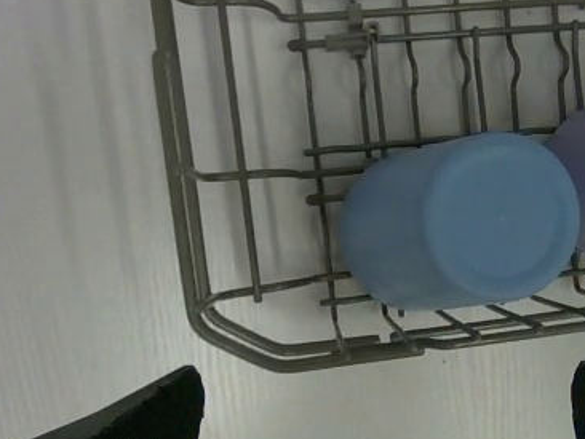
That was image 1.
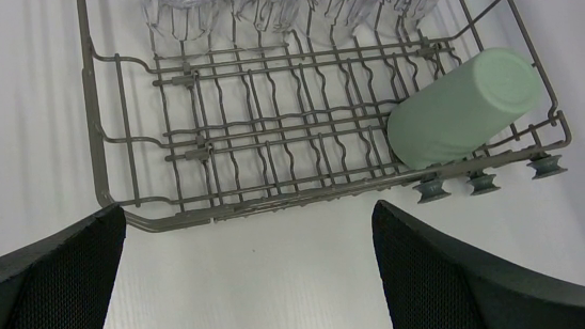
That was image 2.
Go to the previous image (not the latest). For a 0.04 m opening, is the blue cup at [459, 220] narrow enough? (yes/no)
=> No
